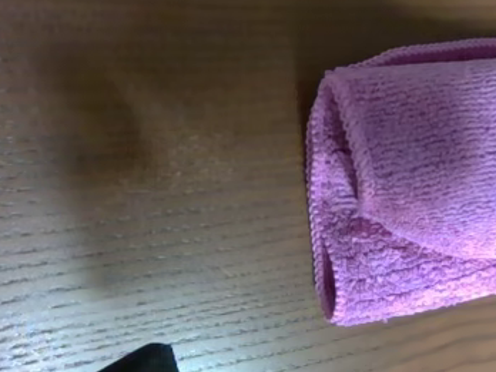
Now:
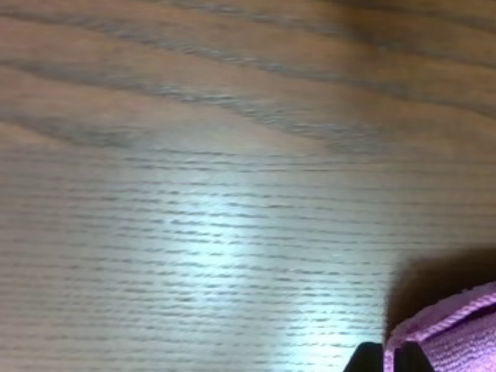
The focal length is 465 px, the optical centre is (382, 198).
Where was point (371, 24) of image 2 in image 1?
out of view
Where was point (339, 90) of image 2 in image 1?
out of view
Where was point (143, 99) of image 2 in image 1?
out of view
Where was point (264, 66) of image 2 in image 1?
out of view
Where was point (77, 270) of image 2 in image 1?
out of view
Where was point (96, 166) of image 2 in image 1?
out of view
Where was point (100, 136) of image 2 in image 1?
out of view
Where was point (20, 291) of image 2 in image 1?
out of view
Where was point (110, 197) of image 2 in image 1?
out of view
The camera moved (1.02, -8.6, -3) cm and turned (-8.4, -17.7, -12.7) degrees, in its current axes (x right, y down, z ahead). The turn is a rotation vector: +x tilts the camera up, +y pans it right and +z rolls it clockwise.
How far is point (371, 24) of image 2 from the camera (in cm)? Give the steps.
Match in image 1: out of view, so can't triangulate
Depth ≈ 14.6 cm
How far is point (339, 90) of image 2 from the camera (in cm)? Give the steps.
Match in image 1: out of view, so can't triangulate
Depth ≈ 15.2 cm
